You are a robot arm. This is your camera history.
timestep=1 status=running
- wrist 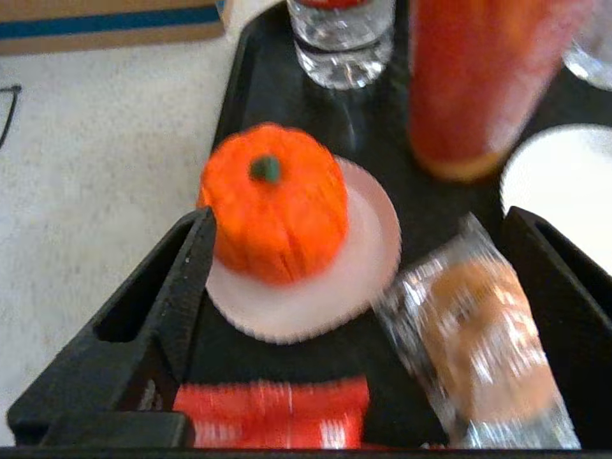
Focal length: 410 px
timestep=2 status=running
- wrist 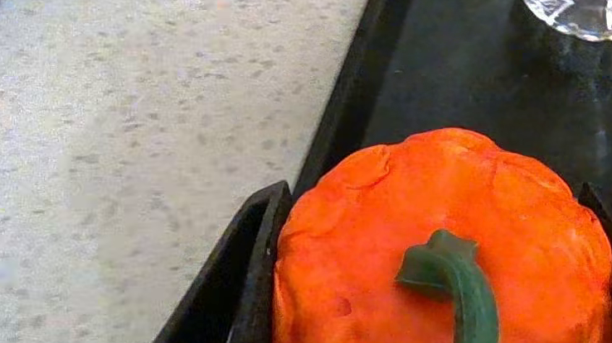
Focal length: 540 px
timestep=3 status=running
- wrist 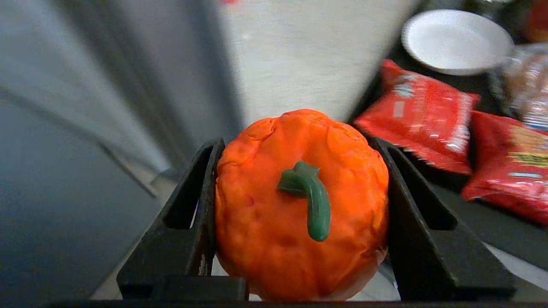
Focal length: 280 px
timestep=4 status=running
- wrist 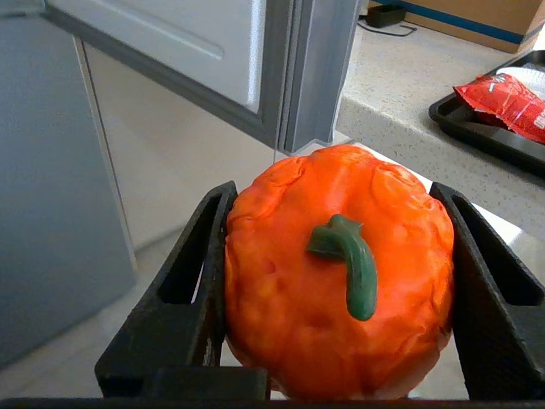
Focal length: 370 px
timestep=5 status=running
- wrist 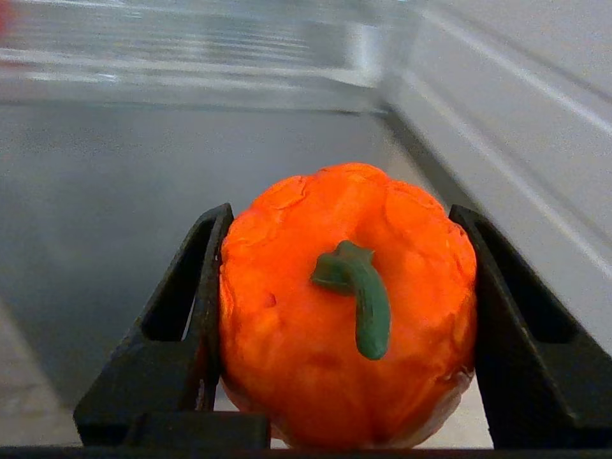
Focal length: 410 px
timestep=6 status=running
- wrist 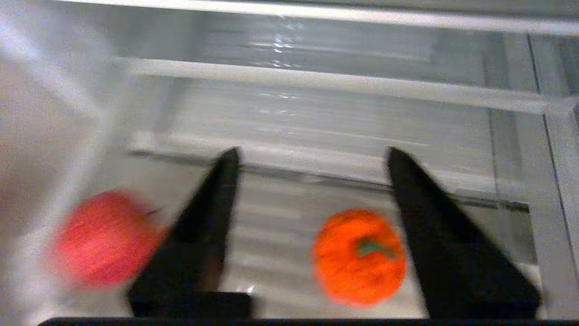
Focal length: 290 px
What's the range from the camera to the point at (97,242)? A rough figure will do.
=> ~22 cm
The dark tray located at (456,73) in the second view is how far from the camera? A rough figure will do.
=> ~18 cm
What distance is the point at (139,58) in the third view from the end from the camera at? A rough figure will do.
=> ~42 cm
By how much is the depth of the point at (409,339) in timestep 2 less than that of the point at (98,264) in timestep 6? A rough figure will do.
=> 14 cm
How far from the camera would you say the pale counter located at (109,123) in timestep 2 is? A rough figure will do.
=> ~21 cm
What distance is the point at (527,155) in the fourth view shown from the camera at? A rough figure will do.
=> ~26 cm
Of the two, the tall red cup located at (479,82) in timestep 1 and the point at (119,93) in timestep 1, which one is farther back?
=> the point at (119,93) in timestep 1
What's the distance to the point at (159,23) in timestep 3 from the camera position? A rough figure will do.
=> ~15 cm
